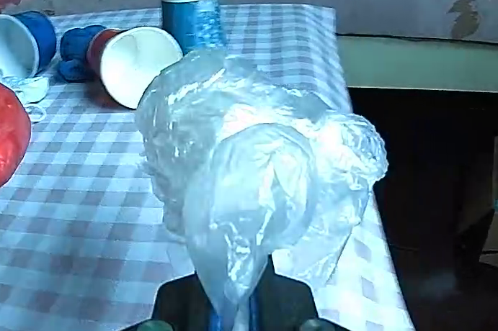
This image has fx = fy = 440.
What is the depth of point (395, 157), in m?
0.986
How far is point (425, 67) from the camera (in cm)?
70.1
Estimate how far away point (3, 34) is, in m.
0.429
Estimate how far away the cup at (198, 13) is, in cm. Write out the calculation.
Actual span ≈ 5.2 cm
Edge pixels: (162, 18), (219, 11)
Apparent span = √((219 − 162)² + (18 − 11)²) = 57 px
Distance = focal length × actual span / apparent span = 440 × 5.2 / 57 = 40.1 cm
